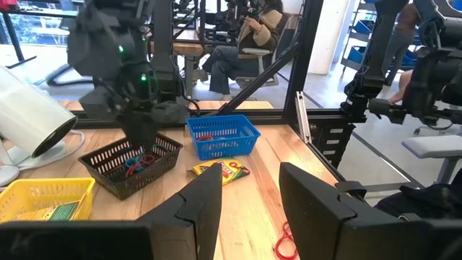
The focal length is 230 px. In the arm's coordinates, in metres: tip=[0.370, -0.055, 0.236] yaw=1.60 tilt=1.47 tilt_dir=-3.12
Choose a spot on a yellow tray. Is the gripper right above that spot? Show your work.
Yellow tray: pixel (31, 194)
Where the gripper would land: below the image
Offset right in the image ≈ -0.305 m
Offset up in the image ≈ 0.186 m
Image right, in the arm's axes = (cos(yaw), sin(yaw)) = (cos(1.60), sin(1.60)) = (-0.029, 1.000)
Image up, in the arm's axes = (-sin(yaw), cos(yaw)) = (-1.000, -0.029)
Move = offset right · image right + offset up · image up = -0.305 · (-0.029, 1.000) + 0.186 · (-1.000, -0.029) = (-0.177, -0.310) m
Target = tip + move = (0.370, -0.055) + (-0.177, -0.310) = (0.193, -0.365) m
Distance to move = √((-0.177)² + (-0.310)²) = 0.357 m
Lined up (within 0.02 m)? 0.357 ≥ 0.02, so no
